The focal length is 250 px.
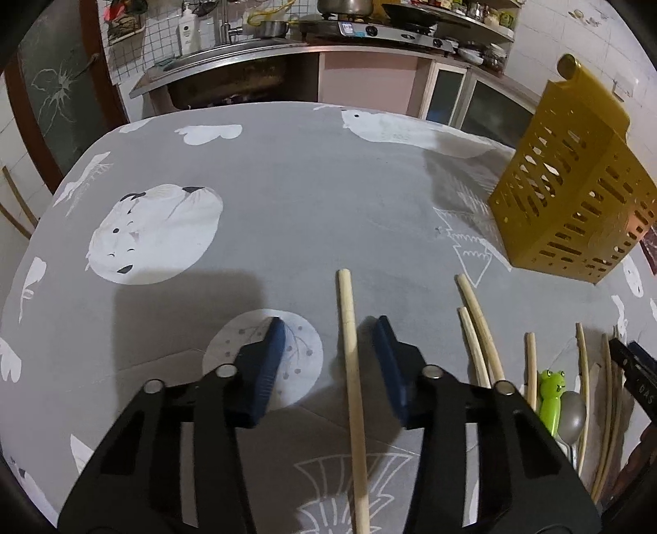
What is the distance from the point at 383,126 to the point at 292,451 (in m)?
0.273

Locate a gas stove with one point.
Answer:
(378,30)

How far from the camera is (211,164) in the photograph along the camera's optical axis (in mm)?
188

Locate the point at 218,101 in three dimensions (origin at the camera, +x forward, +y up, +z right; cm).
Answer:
(68.0, 54.9, -37.4)

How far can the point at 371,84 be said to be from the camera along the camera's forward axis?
34.50 inches

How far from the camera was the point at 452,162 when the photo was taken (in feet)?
0.695

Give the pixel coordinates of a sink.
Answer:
(229, 50)

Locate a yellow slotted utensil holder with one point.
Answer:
(575, 197)

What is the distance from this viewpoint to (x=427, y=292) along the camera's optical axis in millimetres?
138

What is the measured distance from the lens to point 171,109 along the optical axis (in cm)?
63.3

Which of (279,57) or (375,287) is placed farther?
(279,57)

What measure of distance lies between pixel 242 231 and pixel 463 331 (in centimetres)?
14.6

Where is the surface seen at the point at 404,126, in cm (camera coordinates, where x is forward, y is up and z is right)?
(23.3, 14.3, 8.0)

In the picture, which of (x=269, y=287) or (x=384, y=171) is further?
(x=384, y=171)

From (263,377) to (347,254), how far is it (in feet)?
0.292

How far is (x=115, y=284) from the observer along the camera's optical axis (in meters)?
0.123

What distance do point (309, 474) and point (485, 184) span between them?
10.30 inches

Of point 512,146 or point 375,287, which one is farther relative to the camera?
point 512,146

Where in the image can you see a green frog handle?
(552, 396)

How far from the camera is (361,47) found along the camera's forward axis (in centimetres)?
66.0

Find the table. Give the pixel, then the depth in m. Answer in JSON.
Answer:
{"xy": [287, 173], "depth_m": 0.184}

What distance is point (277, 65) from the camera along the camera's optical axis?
2.231 ft
